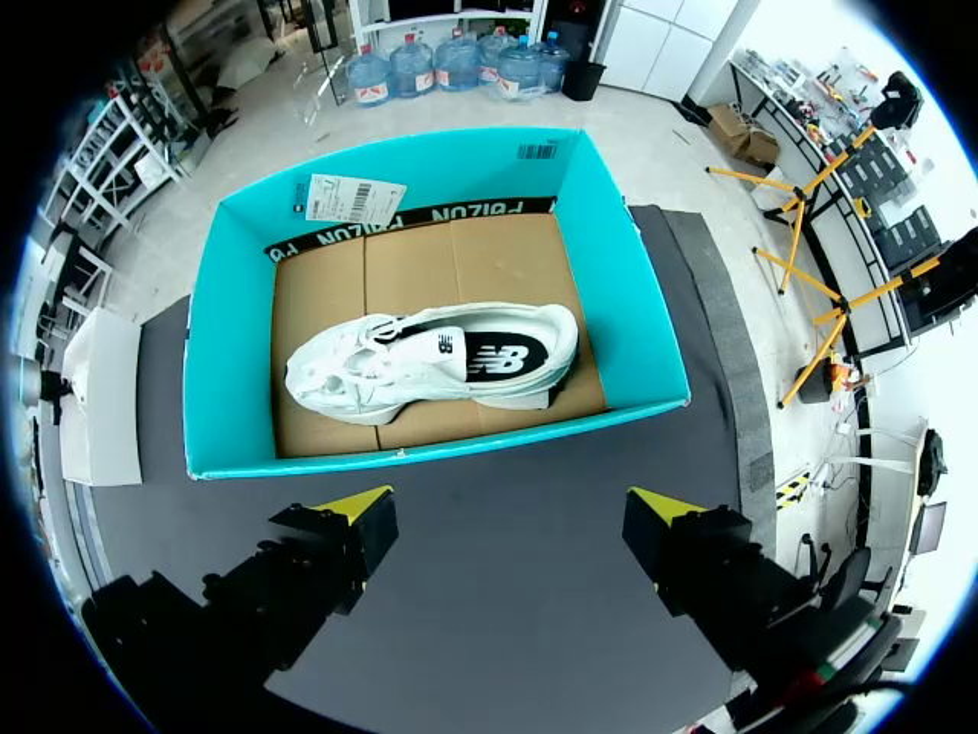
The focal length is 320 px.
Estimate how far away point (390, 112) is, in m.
1.379
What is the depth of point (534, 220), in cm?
38.6
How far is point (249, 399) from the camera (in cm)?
26.0
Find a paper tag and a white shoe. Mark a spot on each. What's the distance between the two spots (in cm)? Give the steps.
Paper tag: pixel (347, 194), depth ≈ 27.5 cm
White shoe: pixel (436, 360), depth ≈ 25.4 cm
Offset across the image ≈ 21.8 cm
Depth offset = 27.5 - 25.4 = 2.1 cm
Straight-line distance = sqrt(offset across the image^2 + depth offset^2) = sqrt(21.8^2 + 2.1^2) = 21.9 cm
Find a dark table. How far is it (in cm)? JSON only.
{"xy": [505, 613], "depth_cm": 29.7}
